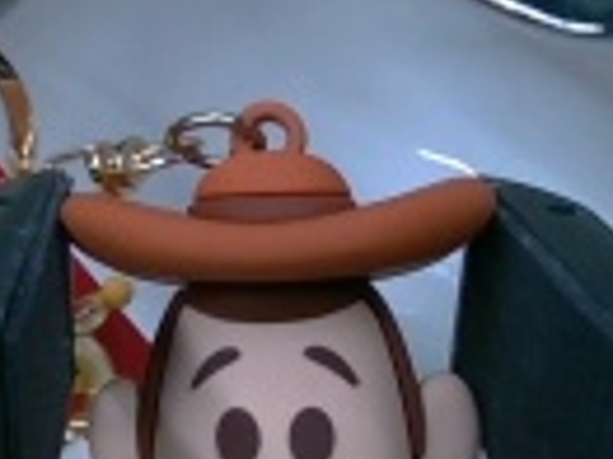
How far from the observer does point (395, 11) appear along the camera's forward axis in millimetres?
161

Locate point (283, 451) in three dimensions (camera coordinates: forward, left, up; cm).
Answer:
(8.9, 0.2, -1.9)

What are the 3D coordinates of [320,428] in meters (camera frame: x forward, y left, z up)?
(0.090, -0.001, -0.017)

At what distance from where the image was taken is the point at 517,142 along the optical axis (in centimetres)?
16.3

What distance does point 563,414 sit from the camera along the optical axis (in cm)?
8.4

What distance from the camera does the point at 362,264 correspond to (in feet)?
0.303

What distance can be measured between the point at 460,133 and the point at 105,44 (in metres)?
0.059

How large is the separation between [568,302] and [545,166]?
0.264 ft

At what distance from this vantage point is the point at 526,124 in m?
0.160

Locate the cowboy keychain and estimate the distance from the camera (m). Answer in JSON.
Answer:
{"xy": [273, 456], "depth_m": 0.089}

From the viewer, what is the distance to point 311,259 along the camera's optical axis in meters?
0.091

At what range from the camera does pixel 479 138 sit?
0.547 feet

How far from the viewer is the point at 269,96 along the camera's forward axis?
0.568 feet

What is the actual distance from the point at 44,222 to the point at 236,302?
0.019 meters
